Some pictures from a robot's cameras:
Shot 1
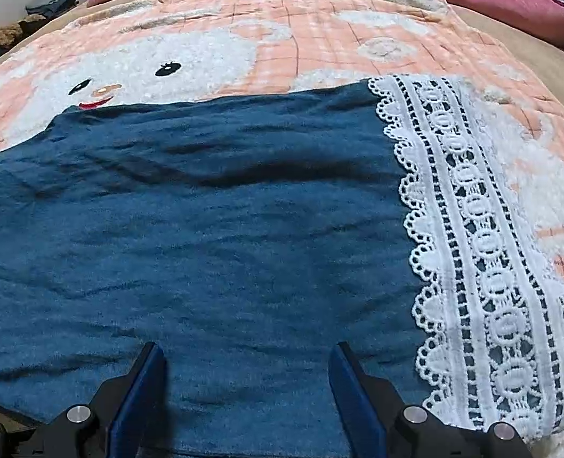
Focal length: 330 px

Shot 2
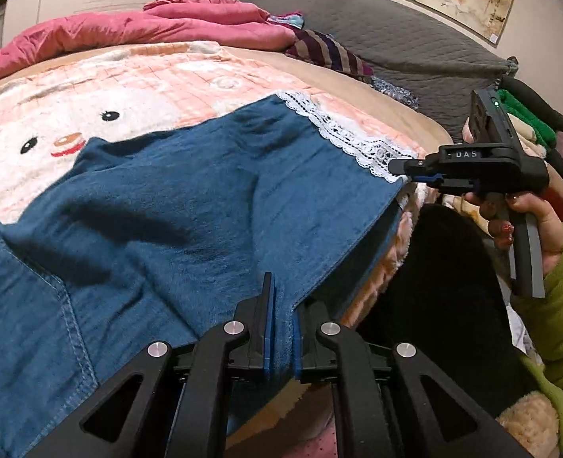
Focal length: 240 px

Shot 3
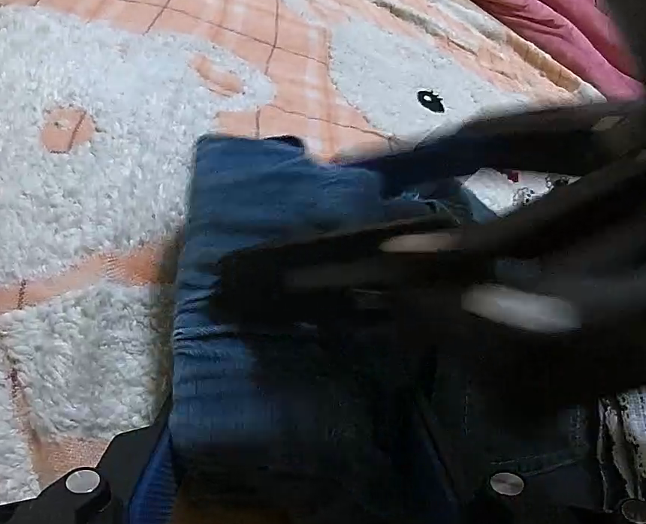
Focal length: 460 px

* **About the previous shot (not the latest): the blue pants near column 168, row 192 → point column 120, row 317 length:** 3 inches.
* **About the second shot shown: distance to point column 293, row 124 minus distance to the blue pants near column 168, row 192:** 5 inches.
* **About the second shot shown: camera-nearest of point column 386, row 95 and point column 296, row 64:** Point column 296, row 64.
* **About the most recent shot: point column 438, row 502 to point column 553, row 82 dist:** 31 inches.
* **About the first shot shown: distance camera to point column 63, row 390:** 4 inches.
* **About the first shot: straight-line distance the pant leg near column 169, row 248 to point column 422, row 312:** 4 inches.
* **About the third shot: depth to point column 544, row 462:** 6 inches.
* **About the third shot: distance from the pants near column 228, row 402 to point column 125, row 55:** 7 inches.
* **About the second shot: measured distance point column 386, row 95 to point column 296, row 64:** 19 inches.
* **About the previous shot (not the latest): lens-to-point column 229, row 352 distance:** 3 inches.
